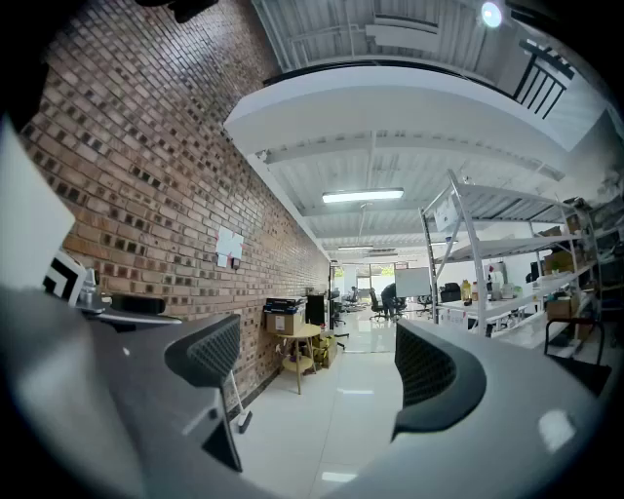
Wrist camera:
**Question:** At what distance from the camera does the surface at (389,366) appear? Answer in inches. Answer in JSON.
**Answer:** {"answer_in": 65.3}

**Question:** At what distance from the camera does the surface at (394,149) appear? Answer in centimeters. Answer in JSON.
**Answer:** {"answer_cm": 137.3}

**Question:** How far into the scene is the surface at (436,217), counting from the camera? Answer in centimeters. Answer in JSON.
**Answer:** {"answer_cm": 107.8}

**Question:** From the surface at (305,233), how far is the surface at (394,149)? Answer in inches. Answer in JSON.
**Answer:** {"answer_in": 93.7}

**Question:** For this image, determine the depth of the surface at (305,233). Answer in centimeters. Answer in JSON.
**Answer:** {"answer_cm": 333.0}

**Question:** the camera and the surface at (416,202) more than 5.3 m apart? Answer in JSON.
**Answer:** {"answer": false}

